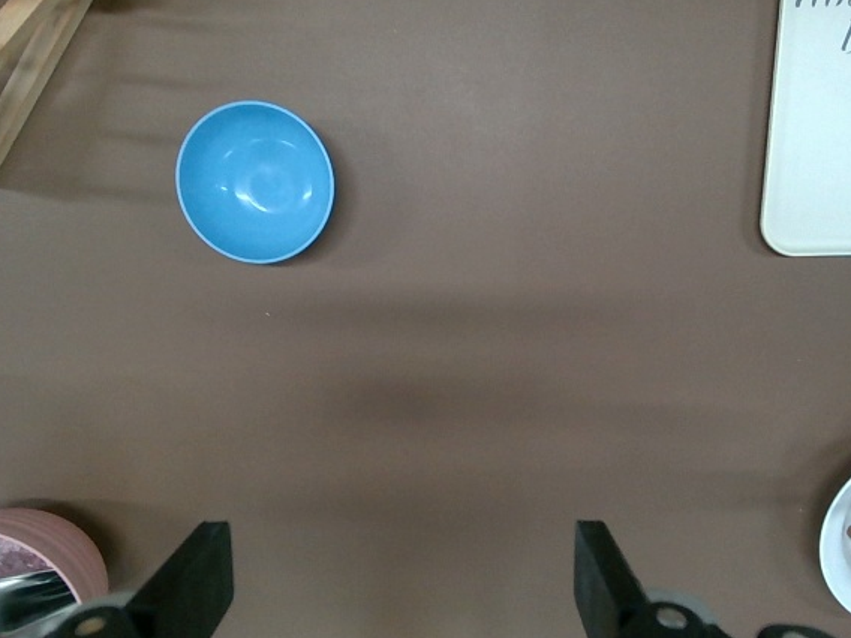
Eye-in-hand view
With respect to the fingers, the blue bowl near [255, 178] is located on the left.
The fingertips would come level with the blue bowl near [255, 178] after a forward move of 383mm.
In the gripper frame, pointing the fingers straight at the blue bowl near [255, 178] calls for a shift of 162mm to the left and 153mm up.
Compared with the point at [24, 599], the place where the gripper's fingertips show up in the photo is higher.
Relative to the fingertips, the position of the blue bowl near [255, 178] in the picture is higher.
